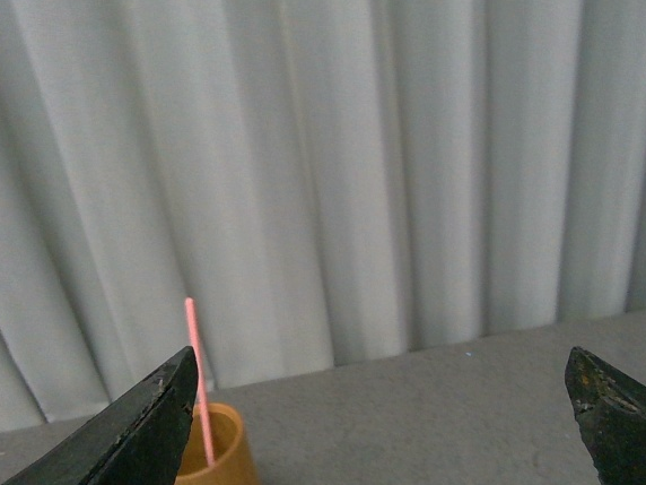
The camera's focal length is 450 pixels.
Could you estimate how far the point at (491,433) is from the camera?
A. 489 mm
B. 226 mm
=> A
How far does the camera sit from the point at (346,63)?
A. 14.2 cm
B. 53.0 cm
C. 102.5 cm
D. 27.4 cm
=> B
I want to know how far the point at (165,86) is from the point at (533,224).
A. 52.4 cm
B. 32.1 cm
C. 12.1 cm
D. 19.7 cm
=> A
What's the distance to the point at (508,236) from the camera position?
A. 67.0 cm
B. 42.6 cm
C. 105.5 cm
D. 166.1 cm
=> A
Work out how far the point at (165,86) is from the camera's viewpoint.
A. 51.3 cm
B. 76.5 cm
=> A
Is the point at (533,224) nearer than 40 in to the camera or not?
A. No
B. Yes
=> B
